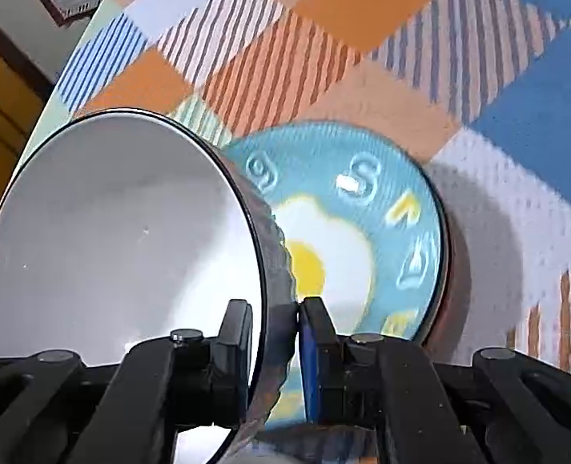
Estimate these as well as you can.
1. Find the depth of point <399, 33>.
The depth is 0.461 m.
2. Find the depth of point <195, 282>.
The depth is 0.177 m.
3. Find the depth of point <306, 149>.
The depth is 0.380 m.
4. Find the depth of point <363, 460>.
The depth is 0.297 m.
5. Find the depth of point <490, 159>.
The depth is 0.366 m.
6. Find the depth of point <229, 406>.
The depth is 0.101 m.
